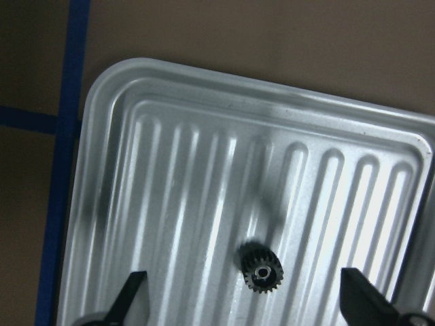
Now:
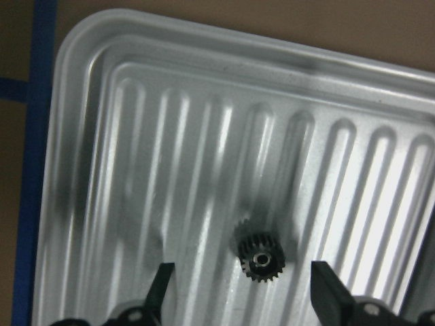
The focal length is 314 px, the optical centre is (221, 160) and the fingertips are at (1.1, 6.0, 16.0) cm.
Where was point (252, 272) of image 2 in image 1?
[253, 284]
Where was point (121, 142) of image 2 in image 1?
[138, 170]
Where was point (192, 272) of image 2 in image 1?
[199, 284]
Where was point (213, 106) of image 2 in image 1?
[219, 138]
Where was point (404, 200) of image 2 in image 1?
[387, 219]
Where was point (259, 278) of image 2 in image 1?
[260, 290]
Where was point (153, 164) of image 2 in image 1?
[166, 188]
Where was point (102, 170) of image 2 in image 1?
[121, 194]
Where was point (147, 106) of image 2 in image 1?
[162, 138]
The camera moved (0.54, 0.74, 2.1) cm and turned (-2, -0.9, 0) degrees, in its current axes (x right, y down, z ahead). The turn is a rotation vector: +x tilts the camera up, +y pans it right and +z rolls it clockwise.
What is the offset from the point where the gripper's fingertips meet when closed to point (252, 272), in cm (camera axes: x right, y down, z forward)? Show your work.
In image 1: (253, 284)
Lens distortion: small
Without the rotation = (253, 284) rotated by (2, 0.9, 0) degrees = (258, 272)
Shift in x = 258 − 252 = 6 px, too small to triangulate
Depth by eye ≈ 14.9 cm
Right of the camera = (x − centre x) × depth / focal length = (252 − 221) × 14.9 / 314 = 1.5 cm
Down from the camera = (y − centre y) × depth / focal length = (272 − 160) × 14.9 / 314 = 5.3 cm
Offset = (right, down, depth) − fingertips = (1.5, 5.3, 14.9) − (1.1, 6.0, 16.0) = (0.4, -0.7, -1.1) cm
Would the fingertips close on that exact spot? yes
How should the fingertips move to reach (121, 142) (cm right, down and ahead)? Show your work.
In image 1: (138, 170)
Lens distortion: small
Without the rotation = (138, 170) rotated by (2, 0.9, 0) degrees = (143, 159)
Shift in x = 143 − 121 = 22 px
Pixels from centre = 143 − 221 = -78 px
Depth = (focal length × move right − pixels from centre × move ahead) / shift = (314 × 0.54 − (-78) × 2.1) / 22 = (169.56 − (-163.8)) / 22 = 333.36 / 22 = 15.2 cm
Right of the camera = (x − centre x) × depth / focal length = (121 − 221) × 15.2 / 314 = -4.8 cm
Down from the camera = (y − centre y) × depth / focal length = (142 − 160) × 15.2 / 314 = -0.9 cm
Offset = (right, down, depth) − fingertips = (-4.8, -0.9, 15.2) − (1.1, 6.0, 16.0) = (-5.9, -6.9, -0.8) cm
Would the fingertips close on that exact spot? no
